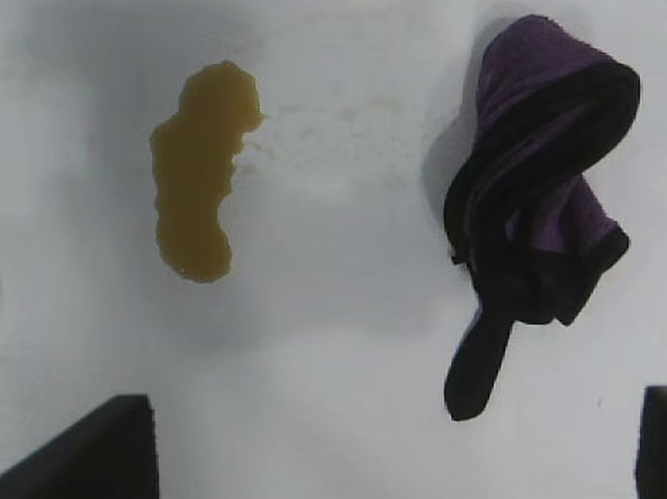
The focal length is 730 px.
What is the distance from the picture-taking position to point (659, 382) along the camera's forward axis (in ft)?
0.82

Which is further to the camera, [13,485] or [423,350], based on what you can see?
[423,350]

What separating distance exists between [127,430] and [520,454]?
0.19 meters

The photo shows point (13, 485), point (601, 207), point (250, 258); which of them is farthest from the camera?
point (250, 258)

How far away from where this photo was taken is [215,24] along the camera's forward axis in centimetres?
29.5

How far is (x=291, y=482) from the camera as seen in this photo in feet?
0.95

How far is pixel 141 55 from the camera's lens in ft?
1.00

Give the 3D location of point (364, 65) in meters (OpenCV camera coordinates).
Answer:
(0.012, -0.070, 0.278)

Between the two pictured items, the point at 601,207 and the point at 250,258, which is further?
the point at 250,258

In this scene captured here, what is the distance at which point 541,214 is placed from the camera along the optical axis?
0.749ft

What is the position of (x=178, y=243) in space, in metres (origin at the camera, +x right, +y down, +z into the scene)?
(-0.063, -0.003, 0.302)

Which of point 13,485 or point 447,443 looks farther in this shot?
point 447,443

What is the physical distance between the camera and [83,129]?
31.3 cm

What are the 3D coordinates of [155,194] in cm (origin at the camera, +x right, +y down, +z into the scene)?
(-7.3, -2.2, 30.5)

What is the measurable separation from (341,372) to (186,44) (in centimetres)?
14.5

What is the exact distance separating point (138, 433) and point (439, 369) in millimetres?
174

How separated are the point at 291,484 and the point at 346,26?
0.18 m

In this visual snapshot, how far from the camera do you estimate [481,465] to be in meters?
0.27

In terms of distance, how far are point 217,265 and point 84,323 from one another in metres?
0.07

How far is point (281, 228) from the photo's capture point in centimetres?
29.0

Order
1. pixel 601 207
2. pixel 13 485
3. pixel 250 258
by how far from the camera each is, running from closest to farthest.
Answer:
1. pixel 13 485
2. pixel 601 207
3. pixel 250 258

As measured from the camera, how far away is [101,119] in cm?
31.1
